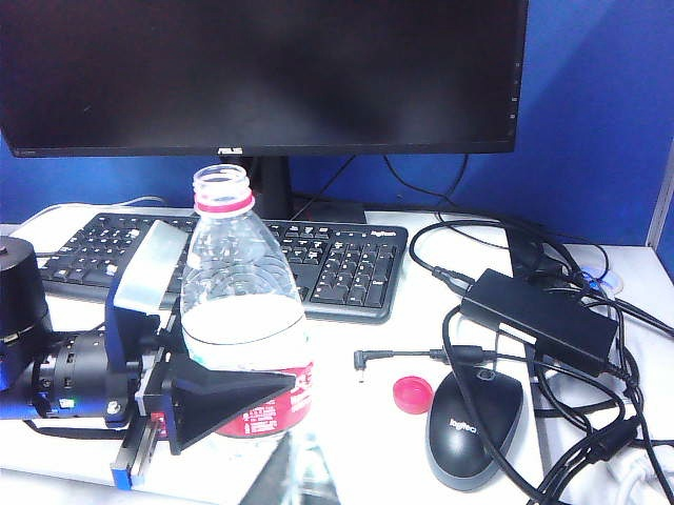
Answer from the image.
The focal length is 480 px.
[INFO] the surface at [344, 249] distance from lens: 21.8 in
[INFO] camera depth of the surface at [325, 480]: 13.8 in
[INFO] straight-line distance the surface at [609, 104] to the surface at [432, 197]: 9.6 in
[INFO] distance from camera to the surface at [652, 19]: 20.7 in
[INFO] nearest to cam (the surface at [432, 197]|the surface at [609, 104]): The surface at [609, 104]
[INFO] depth at the surface at [108, 110]: 21.8 in
[INFO] the surface at [30, 121] range from camera: 23.1 in
[INFO] the surface at [344, 249] → the surface at [108, 110] length: 12.4 in
